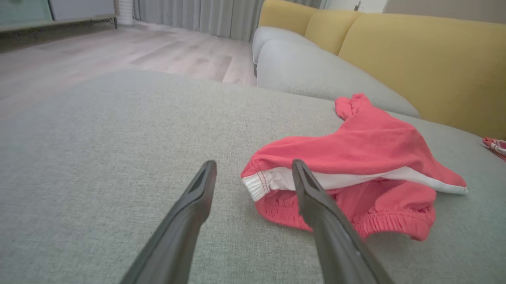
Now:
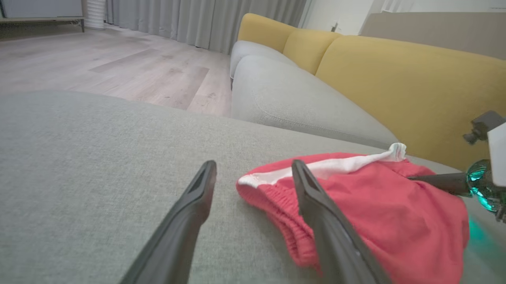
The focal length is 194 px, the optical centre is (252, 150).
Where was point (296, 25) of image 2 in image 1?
[318, 6]
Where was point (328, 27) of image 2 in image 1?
[351, 6]
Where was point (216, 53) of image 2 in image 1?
[237, 41]
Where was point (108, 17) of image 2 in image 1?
[136, 14]
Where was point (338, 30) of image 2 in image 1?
[361, 9]
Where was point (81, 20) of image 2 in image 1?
[114, 18]
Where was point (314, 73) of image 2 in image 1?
[337, 53]
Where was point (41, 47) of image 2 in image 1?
[85, 44]
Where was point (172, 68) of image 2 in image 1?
[199, 58]
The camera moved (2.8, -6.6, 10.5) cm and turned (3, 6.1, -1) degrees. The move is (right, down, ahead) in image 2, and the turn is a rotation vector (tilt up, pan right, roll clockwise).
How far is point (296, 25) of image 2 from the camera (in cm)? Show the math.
Match in image 1: (318, 6)
Lens distortion: small
Without the rotation = (318, 6) rotated by (-3, -6.1, 1) degrees = (296, 26)
Disparity in y = 26 - 25 = 1 px, too small to triangulate
Depth by eye: about 318.8 cm
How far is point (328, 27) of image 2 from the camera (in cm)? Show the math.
Match in image 1: (351, 6)
Lens distortion: too large to triangulate
Depth by eye: about 214.2 cm
